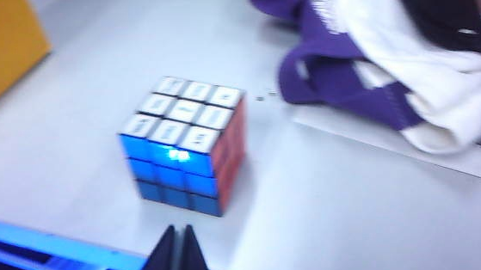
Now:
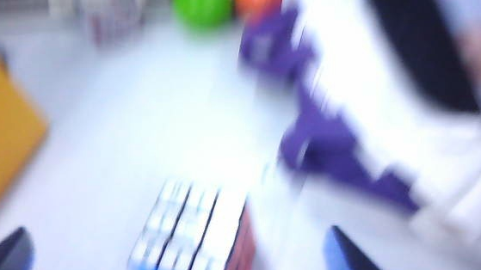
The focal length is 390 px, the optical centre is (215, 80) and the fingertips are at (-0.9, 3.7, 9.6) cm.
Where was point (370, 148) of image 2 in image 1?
[373, 56]
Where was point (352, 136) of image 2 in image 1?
[356, 49]
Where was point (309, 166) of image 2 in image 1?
[308, 84]
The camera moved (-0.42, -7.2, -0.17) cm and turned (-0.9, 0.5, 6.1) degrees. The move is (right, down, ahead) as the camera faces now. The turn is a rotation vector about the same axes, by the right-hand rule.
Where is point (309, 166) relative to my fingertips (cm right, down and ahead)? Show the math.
In image 1: (308, 84)
Lens distortion: small
Without the rotation = (308, 84) rotated by (0.9, -0.5, -6.1) degrees = (304, 68)
Shift in y = 68 - 166 = -98 px
Pixels from centre = 68 - 80 = -12 px
Depth = (focal length * move down - pixels from centre * move ahead) / shift = (390 * (-7.2) - (-12) * (-0.17)) / (-98) = (-2808 - 2.04) / (-98) = -2810.04 / (-98) = 28.7 cm
Right of the camera = (x - centre x) * depth / focal length = (309 - 215) * 28.7 / 390 = 6.9 cm
Down from the camera = (y - centre y) * depth / focal length = (166 - 80) * 28.7 / 390 = 6.3 cm
Offset = (right, down, depth) - fingertips = (6.9, 6.3, 28.7) - (-0.9, 3.7, 9.6) = (7.8, 2.6, 19.1) cm
Would the fingertips close on that exact spot? no
